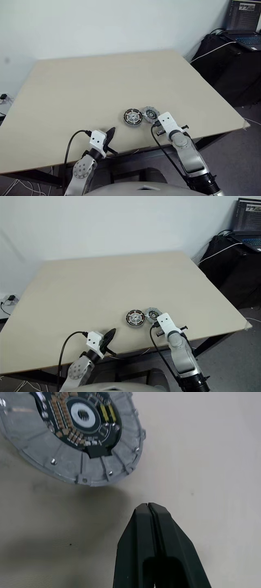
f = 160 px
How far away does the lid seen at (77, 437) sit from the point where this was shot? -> about 0.095 metres
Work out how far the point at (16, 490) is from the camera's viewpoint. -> about 0.089 metres
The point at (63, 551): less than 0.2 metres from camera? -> yes
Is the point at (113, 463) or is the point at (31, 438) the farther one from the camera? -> the point at (113, 463)
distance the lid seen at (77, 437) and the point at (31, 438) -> about 0.025 metres
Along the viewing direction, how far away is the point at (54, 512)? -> about 0.094 metres
